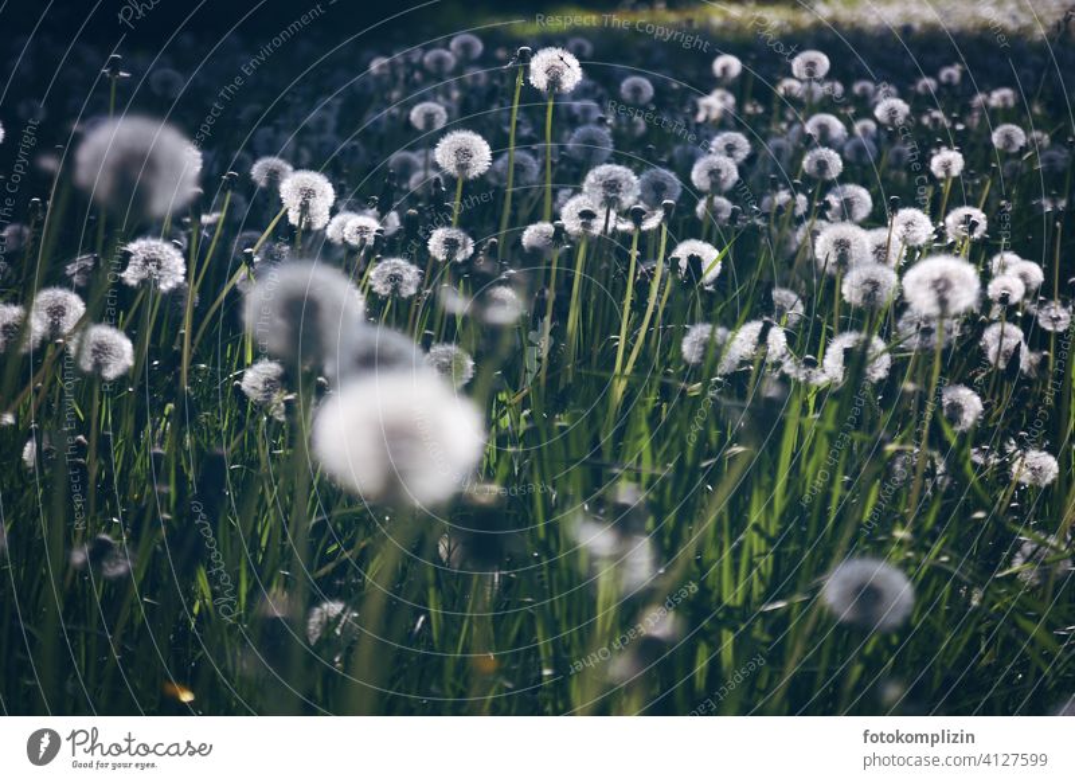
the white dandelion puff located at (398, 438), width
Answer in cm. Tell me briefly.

Approximately 4.5 cm.

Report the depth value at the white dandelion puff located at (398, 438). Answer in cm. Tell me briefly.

The camera is 42.9 cm from the white dandelion puff located at (398, 438).

